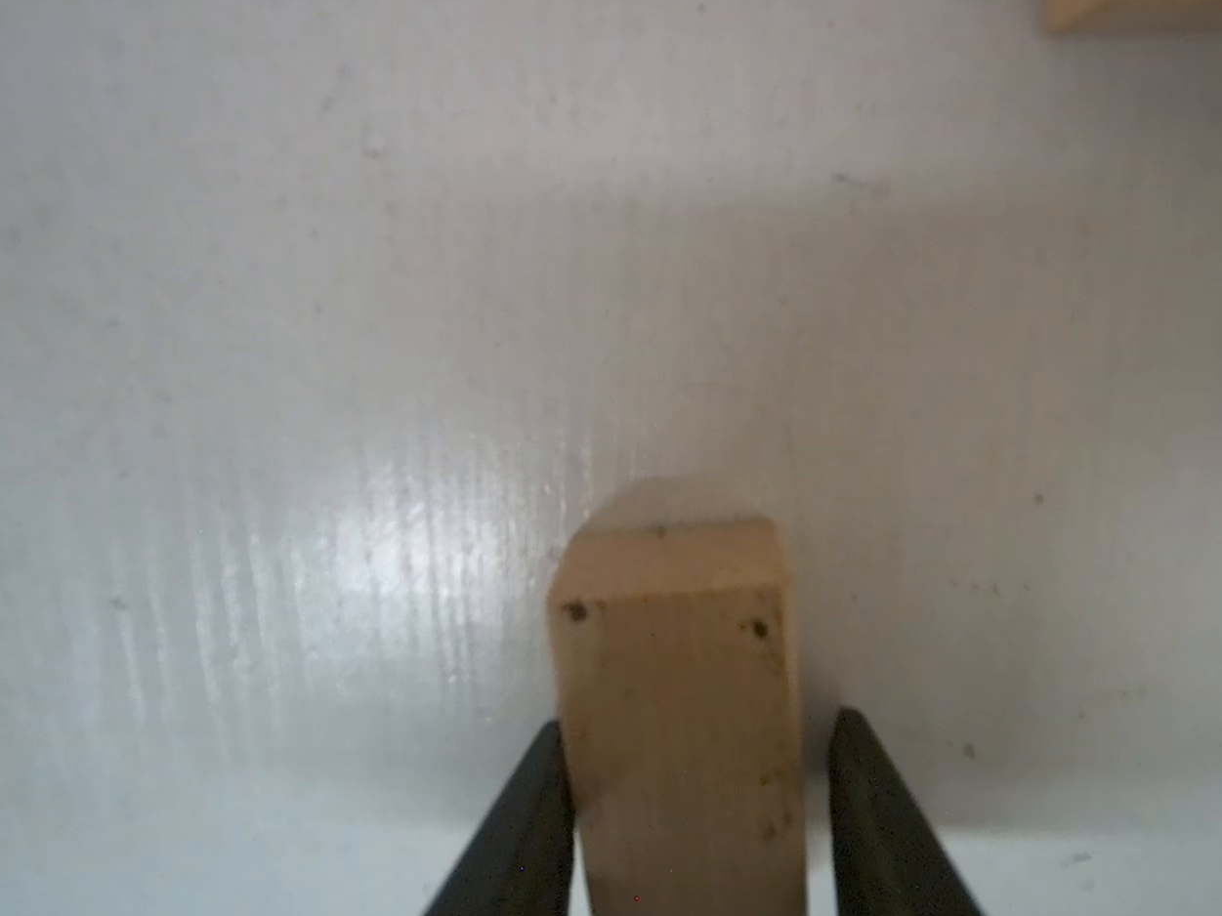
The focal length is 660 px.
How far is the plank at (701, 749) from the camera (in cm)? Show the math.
Physical span ≈ 2.8 cm
Opposite edges: (566, 758), (800, 743)
Span in pixels = sqrt((800 - 566)^2 + (758 - 743)^2) = 234 px
Depth = focal length * physical span / span in pixels = 660 * 2.8 / 234 = 7.9 cm
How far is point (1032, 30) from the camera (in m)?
0.08
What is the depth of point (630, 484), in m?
0.09
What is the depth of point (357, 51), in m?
0.08
